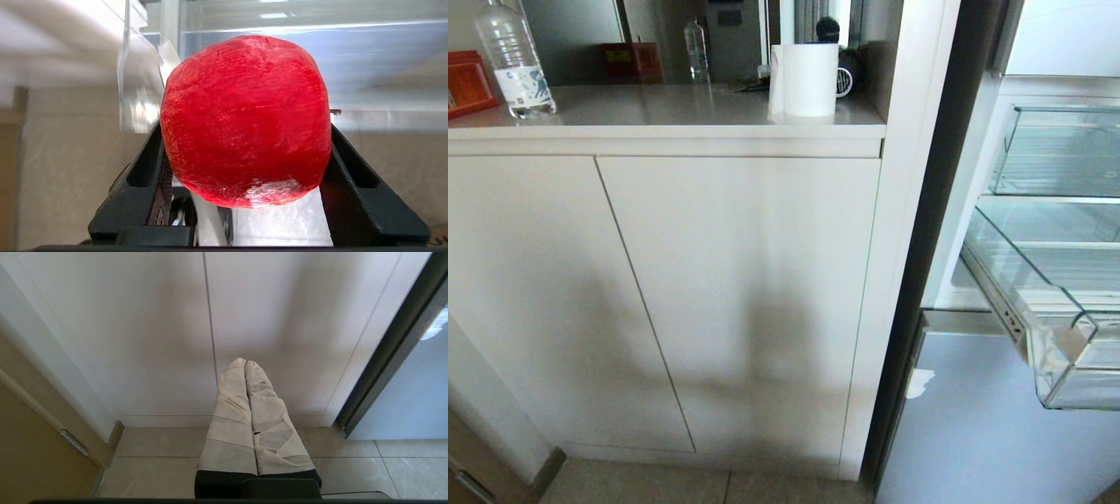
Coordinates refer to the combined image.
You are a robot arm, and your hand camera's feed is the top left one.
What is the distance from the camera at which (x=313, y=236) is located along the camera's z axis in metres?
1.047

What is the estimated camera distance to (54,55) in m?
0.671
